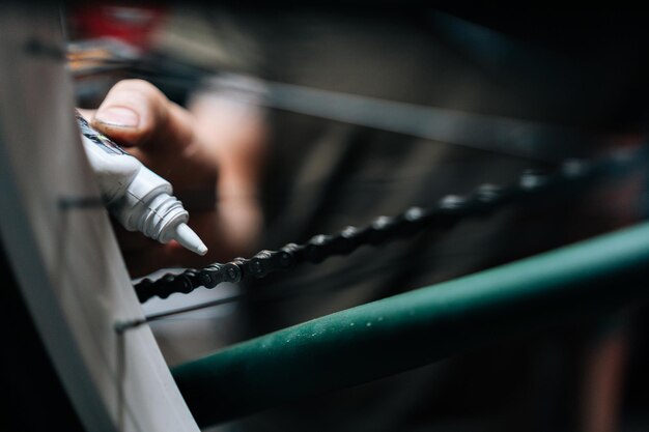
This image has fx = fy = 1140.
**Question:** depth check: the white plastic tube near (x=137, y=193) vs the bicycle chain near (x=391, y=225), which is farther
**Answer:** bicycle chain

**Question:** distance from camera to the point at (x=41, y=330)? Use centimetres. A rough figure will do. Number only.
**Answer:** 41

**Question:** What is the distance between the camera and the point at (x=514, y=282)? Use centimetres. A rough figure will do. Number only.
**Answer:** 55

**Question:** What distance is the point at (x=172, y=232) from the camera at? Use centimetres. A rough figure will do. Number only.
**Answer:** 46

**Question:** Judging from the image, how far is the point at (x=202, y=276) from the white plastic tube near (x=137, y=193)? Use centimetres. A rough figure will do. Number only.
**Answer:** 7

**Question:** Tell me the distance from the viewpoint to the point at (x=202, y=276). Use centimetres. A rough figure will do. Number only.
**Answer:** 50

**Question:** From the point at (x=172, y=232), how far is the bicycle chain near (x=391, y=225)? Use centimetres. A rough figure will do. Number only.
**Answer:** 21

